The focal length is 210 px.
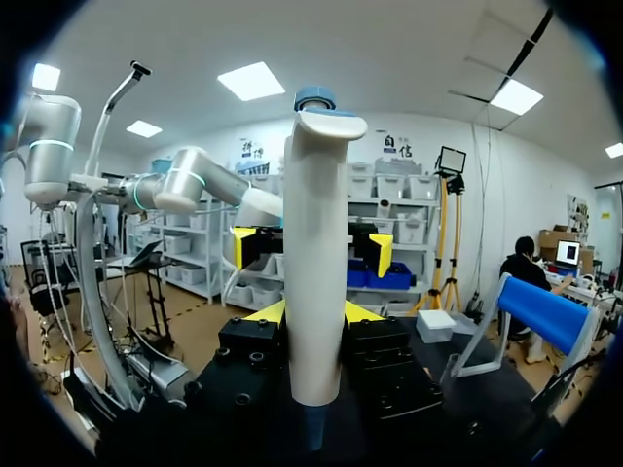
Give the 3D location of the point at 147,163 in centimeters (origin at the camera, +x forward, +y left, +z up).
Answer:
(355.0, 406.9, 153.7)

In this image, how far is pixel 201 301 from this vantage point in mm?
2311

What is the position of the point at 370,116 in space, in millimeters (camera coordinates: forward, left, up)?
(2346, -716, 1457)

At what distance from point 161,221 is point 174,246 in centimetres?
58.1

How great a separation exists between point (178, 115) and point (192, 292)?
270.2 cm

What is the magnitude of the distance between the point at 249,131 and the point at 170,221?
71.86 inches

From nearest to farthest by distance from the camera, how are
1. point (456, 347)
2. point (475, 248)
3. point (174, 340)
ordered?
point (456, 347)
point (174, 340)
point (475, 248)

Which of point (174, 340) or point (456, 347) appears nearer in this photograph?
point (456, 347)

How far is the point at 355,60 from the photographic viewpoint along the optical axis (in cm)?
142.1

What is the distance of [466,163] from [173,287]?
180.64 inches

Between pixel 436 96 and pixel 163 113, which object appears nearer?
pixel 436 96

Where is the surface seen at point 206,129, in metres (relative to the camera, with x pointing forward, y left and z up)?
(2.927, 1.896, 1.700)

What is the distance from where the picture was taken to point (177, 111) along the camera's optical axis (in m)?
2.140

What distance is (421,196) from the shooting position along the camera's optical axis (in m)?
1.744

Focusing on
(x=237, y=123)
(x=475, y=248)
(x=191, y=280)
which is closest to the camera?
(x=475, y=248)

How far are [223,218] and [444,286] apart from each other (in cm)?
260.8

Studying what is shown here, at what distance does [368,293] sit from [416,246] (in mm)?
752

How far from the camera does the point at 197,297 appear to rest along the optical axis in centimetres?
241.0

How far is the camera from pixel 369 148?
2358 mm

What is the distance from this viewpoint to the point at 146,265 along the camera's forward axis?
3.633 ft

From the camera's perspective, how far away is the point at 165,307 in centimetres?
189.4

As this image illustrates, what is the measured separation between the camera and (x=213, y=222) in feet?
8.272

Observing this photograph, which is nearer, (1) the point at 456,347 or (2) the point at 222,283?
(1) the point at 456,347
